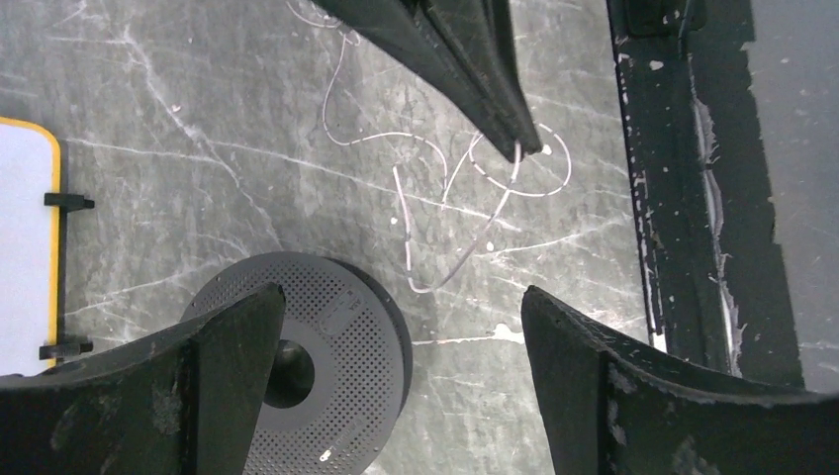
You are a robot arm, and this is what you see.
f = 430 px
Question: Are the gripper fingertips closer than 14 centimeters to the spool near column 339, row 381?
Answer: no

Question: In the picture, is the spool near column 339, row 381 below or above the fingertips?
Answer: below

